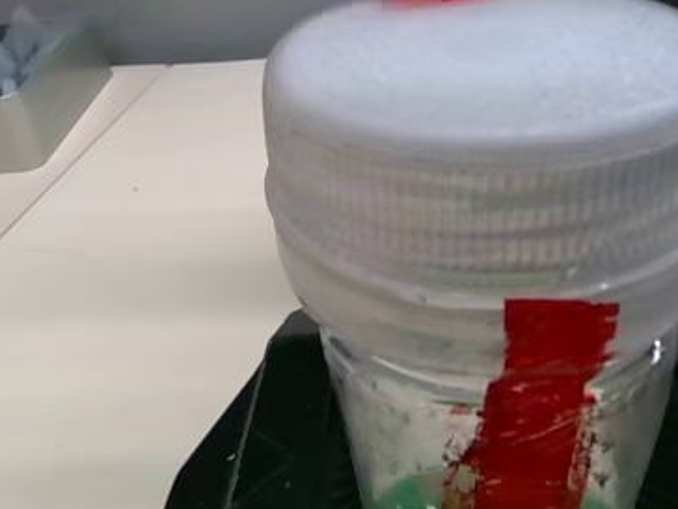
camera-to-spot at pixel (470, 498) distance: 62 mm
sensor-to-spot at pixel (494, 487) distance: 60 mm
estimated 3D distance, the spot at pixel (470, 498) to the spot at pixel (53, 118): 544 mm
camera range to the spot at pixel (53, 118): 546 mm
